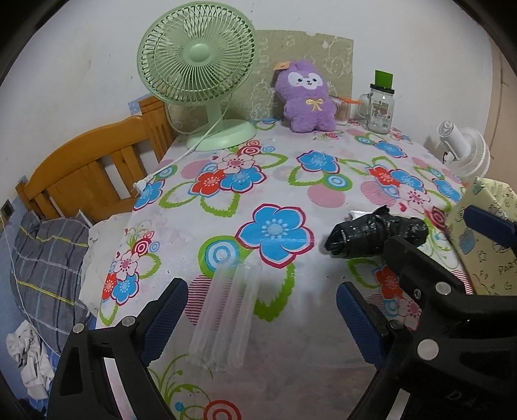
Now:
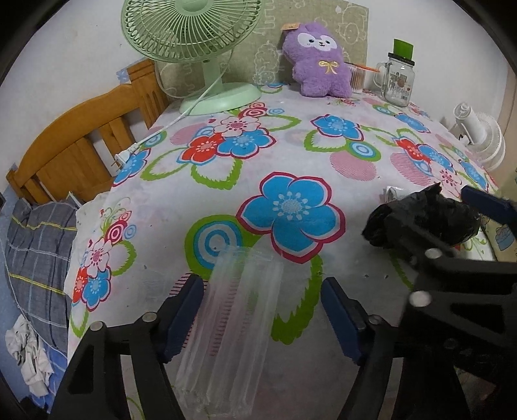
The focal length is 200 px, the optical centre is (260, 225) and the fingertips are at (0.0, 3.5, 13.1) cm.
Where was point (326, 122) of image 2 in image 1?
[309, 158]
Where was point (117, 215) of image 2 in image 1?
[141, 234]
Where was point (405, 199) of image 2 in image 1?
[356, 220]
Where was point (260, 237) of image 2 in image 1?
[252, 251]
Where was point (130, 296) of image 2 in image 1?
[155, 292]
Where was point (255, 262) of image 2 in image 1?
[244, 268]
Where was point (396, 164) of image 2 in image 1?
[365, 191]
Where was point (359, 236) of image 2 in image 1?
[323, 249]
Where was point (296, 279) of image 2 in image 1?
[275, 279]
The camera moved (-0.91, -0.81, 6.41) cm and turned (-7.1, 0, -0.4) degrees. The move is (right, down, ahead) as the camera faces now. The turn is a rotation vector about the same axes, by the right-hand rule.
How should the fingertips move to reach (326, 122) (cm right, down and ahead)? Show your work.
Match in image 1: (309, 158)
Lens distortion: too large to triangulate
Estimated depth ~ 26.2 cm
Right of the camera ~ 10.1 cm
Down from the camera ~ -15.8 cm
Offset = (right, down, depth) - fingertips = (10.1, -15.8, 26.2) - (0.0, 3.5, 13.1) = (10.1, -19.3, 13.1) cm
If I closed now, would that point be between the fingertips? no
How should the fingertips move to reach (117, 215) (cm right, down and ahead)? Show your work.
Match in image 1: (141, 234)
Lens distortion: too large to triangulate
Estimated depth ~ 17.5 cm
Right of the camera ~ -15.5 cm
Down from the camera ~ -1.1 cm
Offset = (right, down, depth) - fingertips = (-15.5, -1.1, 17.5) - (0.0, 3.5, 13.1) = (-15.5, -4.6, 4.4) cm
If I closed now, would that point be between the fingertips? no
